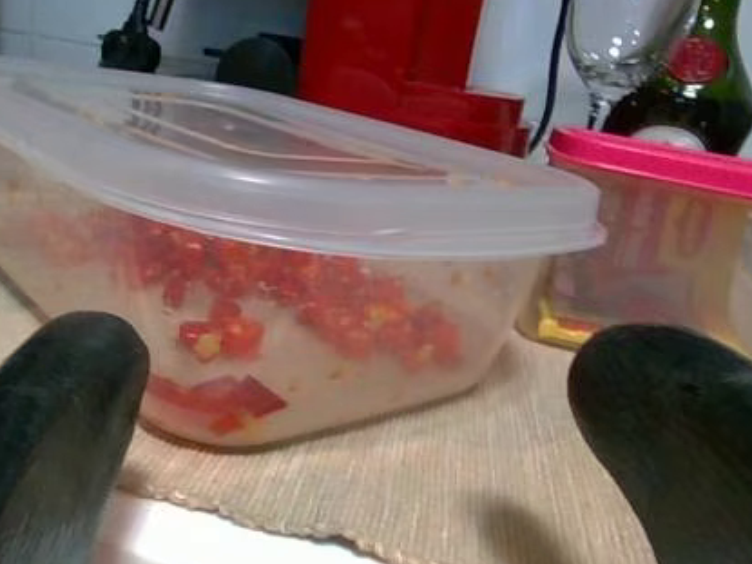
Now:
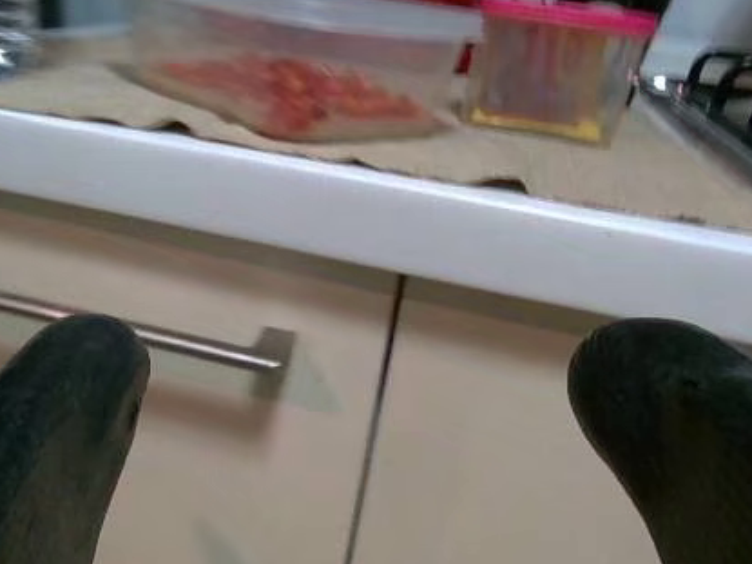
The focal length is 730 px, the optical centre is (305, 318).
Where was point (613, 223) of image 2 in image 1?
out of view
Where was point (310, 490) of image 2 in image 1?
out of view
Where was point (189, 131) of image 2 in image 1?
hidden
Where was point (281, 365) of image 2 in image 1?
out of view
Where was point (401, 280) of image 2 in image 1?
out of view
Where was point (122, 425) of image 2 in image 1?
on the gripper
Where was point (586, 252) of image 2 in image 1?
out of view
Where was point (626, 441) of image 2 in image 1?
on the gripper
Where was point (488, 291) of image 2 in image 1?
out of view
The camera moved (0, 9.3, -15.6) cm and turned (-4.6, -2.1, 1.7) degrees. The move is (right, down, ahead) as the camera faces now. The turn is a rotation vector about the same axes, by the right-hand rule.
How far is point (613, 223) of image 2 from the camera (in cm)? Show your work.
Same point in image 1: out of view, so can't triangulate
Depth by eye: about 24.9 cm
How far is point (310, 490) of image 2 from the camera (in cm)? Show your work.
Same point in image 1: out of view, so can't triangulate
Depth by eye: about 33.3 cm
